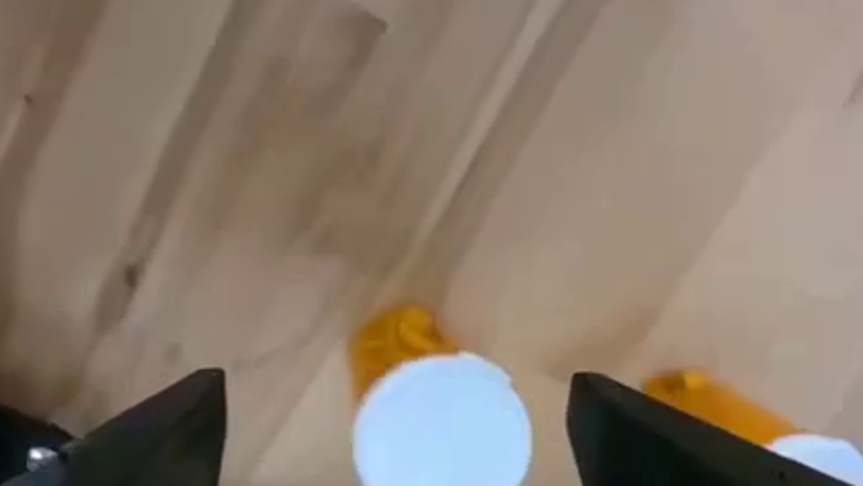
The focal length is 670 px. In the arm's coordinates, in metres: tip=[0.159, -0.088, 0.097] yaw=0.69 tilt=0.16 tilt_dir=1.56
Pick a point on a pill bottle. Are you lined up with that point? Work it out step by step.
Pill bottle: at (439, 429)
Spot straight below the gripper: (344, 261)
Gap right in the image ≈ 0.021 m
Gap up in the image ≈ -0.036 m
Image right, in the arm's axes = (cos(yaw), sin(yaw)) = (cos(0.69), sin(0.69)) = (0.771, 0.637)
Image up, in the arm's axes = (-sin(yaw), cos(yaw)) = (-0.637, 0.771)
Move = gap right × image right + gap up × image up = 0.021 × (0.771, 0.637) + (-0.036) × (-0.637, 0.771) = (0.039, -0.014) m
New position = tip + move = (0.159, -0.088) + (0.039, -0.014) = (0.198, -0.102) m
Distance to move = √(0.039² + (-0.014)²) = 0.041 m
Lined up (within 0.02 m)? 0.041 ≥ 0.02, so no
